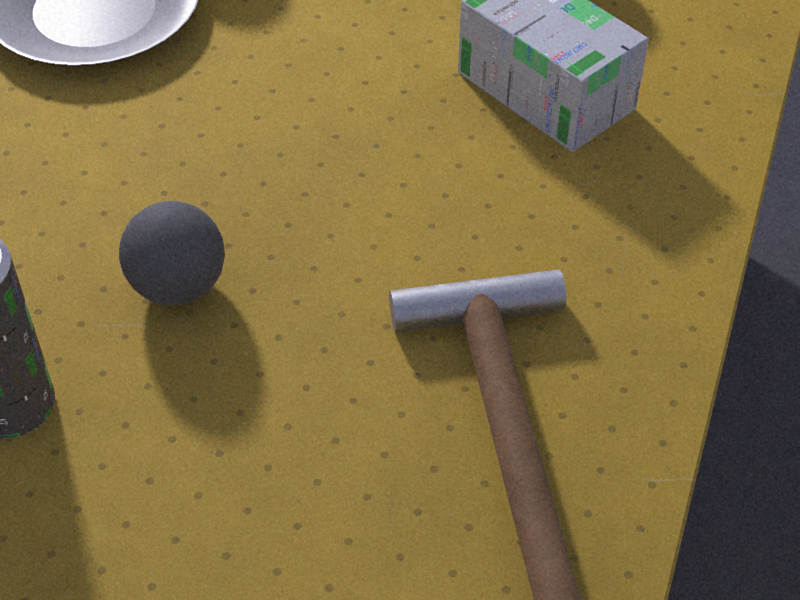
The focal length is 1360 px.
Q: How much depth separates the ball near column 171, row 253 from the spot at pixel column 794, row 129, in centimeters?
A: 121.0 cm
Q: The hammer near column 504, row 403 or the box near column 553, row 63, which one's closer?
A: the hammer
Q: What is the depth separation between the spot at pixel column 215, row 278 and the spot at pixel column 93, row 52, the farther of the two, in centimeters?
A: 16.6 cm
